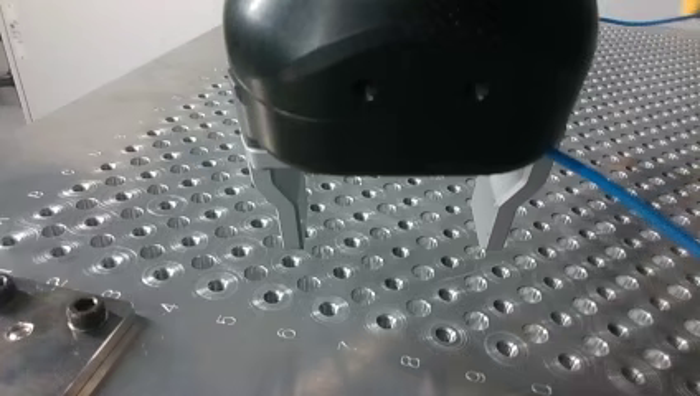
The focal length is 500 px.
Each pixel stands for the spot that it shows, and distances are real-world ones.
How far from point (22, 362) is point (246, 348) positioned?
60 millimetres

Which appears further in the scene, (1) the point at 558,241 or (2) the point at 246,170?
(2) the point at 246,170

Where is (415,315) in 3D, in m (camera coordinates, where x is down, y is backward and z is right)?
(0.035, -0.173, 0.021)

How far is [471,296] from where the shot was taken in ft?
0.605

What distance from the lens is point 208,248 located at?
192mm

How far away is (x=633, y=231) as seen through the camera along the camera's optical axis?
0.233m

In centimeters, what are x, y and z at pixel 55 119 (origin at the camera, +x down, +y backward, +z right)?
(-5.0, -27.0, -16.1)

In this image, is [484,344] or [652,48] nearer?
[484,344]

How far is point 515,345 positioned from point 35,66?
5.480 feet

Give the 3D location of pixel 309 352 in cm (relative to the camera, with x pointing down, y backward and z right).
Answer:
(4.3, -15.5, -1.4)

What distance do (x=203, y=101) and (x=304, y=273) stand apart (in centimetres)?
17.1

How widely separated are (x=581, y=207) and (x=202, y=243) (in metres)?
0.179

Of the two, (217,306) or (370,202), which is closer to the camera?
(217,306)

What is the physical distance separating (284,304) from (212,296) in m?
0.025

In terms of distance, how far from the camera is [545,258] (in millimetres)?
209

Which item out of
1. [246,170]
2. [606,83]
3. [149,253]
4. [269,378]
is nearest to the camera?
[269,378]

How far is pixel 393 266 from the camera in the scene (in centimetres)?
19.5

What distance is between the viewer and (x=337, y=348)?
0.158 m

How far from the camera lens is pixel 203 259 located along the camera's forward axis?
0.187 m

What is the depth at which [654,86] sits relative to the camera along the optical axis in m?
0.433

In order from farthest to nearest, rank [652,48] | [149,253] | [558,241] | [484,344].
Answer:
[652,48] > [558,241] > [149,253] > [484,344]

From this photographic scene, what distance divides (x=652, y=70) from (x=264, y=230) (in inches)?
17.49

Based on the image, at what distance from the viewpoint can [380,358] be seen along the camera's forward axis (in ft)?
0.512
